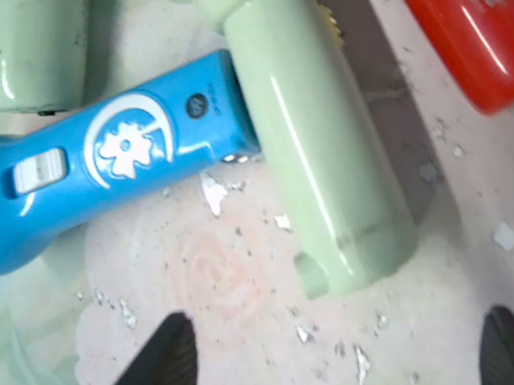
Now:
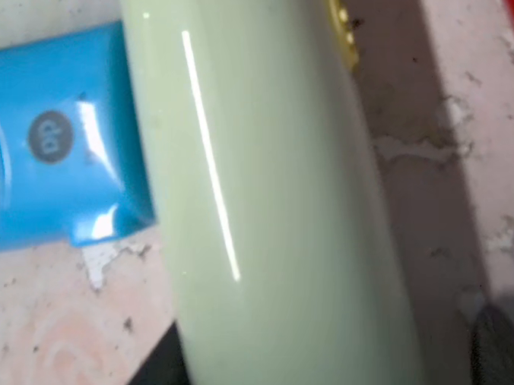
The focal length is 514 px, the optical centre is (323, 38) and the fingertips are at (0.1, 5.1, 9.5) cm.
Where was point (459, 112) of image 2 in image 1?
[404, 68]
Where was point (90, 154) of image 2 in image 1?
[218, 110]
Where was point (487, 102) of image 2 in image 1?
[416, 61]
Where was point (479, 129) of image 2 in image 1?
[415, 75]
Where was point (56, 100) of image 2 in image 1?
[197, 88]
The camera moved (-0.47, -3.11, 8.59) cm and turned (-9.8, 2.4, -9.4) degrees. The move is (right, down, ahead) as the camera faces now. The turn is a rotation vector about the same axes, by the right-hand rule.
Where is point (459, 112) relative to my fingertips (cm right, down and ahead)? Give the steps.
Same point in image 1: (404, 68)
Lens distortion: small
Without the rotation = (404, 68) rotated by (9.8, -2.4, 9.4) degrees = (384, -9)
Parallax in y = -9 - 112 = -121 px
Pixels from centre = -9 - 38 = -47 px
Depth = (focal length * move down - pixels from centre * move ahead) / parallax = (514 * (-3.11) - (-47) * 8.59) / (-121) = (-1598.54 - (-403.73)) / (-121) = -1194.81 / (-121) = 9.9 cm
Right of the camera = (x - centre x) * depth / focal length = (459 - 323) * 9.9 / 514 = 2.6 cm
Down from the camera = (y - centre y) * depth / focal length = (112 - 38) * 9.9 / 514 = 1.4 cm
From the fingertips = (right, down, depth) - fingertips = (2.6, 1.4, 9.9) - (0.1, 5.1, 9.5) = (2.5, -3.7, 0.4) cm
Would closing now pinch that exact spot? no
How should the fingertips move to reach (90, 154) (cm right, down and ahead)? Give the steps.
Same point in image 1: (218, 110)
Lens distortion: small
Without the rotation = (218, 110) rotated by (9.8, -2.4, 9.4) degrees = (193, 2)
Parallax in y = 2 - 154 = -152 px
Pixels from centre = 2 - 38 = -36 px
Depth = (focal length * move down - pixels from centre * move ahead) / parallax = (514 * (-3.11) - (-36) * 8.59) / (-152) = (-1598.54 - (-309.24)) / (-152) = -1289.3 / (-152) = 8.5 cm
Right of the camera = (x - centre x) * depth / focal length = (90 - 323) * 8.5 / 514 = -3.9 cm
Down from the camera = (y - centre y) * depth / focal length = (154 - 38) * 8.5 / 514 = 1.9 cm
From the fingertips = (right, down, depth) - fingertips = (-3.9, 1.9, 8.5) - (0.1, 5.1, 9.5) = (-4.0, -3.2, -1.0) cm
Would closing now pinch that exact spot? no
